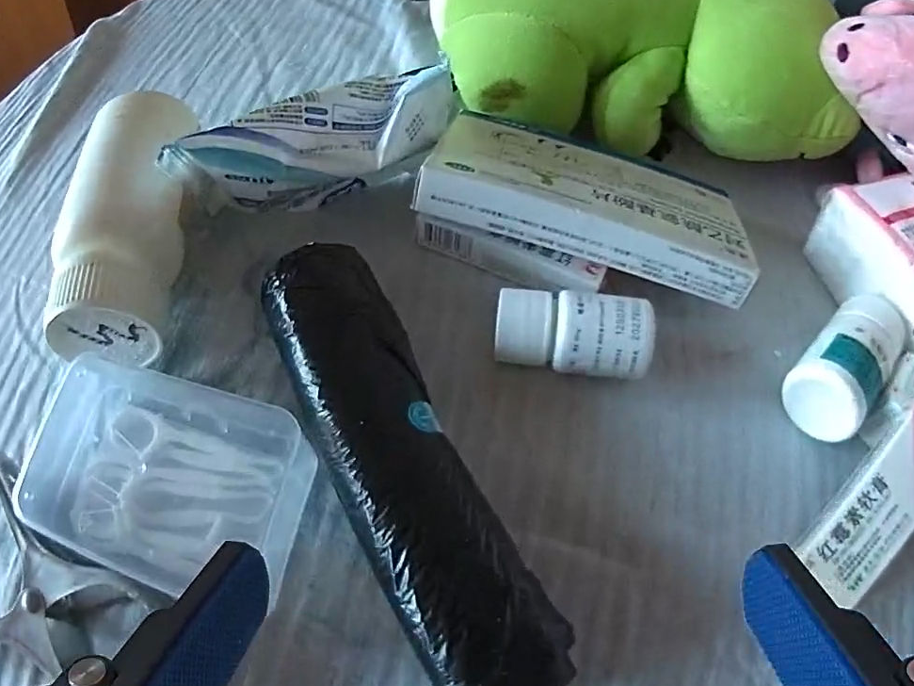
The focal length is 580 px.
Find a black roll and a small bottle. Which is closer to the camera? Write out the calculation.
Black roll: pixel (489, 638), depth ≈ 13.4 cm
Small bottle: pixel (572, 332), depth ≈ 18.1 cm
Compare the depths: 13.4 < 18.1
Answer: black roll
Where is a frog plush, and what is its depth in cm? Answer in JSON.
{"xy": [562, 4], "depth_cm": 19.9}
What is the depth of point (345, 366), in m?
0.161
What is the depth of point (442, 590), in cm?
13.8
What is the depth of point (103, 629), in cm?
13.8
